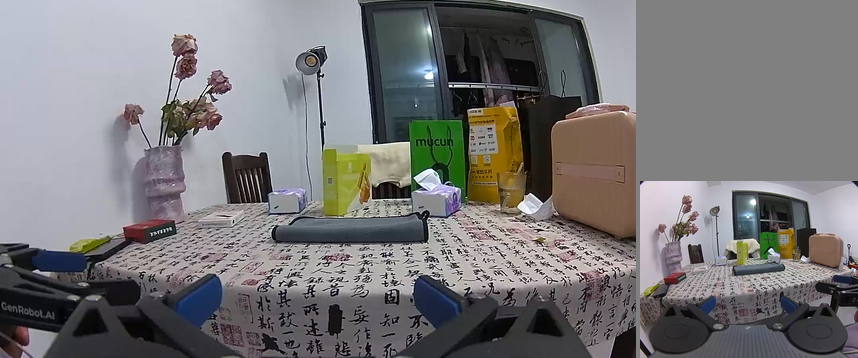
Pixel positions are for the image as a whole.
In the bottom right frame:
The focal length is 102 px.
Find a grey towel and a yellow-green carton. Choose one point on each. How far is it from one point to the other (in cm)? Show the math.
Grey towel: pixel (758, 269), depth ~ 54.4 cm
Yellow-green carton: pixel (742, 253), depth ~ 76.9 cm
Difference across the image ~ 15.7 cm
Depth difference = 76.9 - 54.4 = 22.5 cm
Straight-line distance = sqrt(difference across the image**2 + depth difference**2) = sqrt(15.7**2 + 22.5**2) = 27.4 cm
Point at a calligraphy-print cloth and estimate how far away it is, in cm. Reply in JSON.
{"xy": [762, 290], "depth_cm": 35.0}
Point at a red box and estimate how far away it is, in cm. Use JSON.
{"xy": [675, 277], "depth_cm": 42.5}
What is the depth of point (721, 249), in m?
2.16
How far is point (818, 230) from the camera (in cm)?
247.7
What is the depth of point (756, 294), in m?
0.34
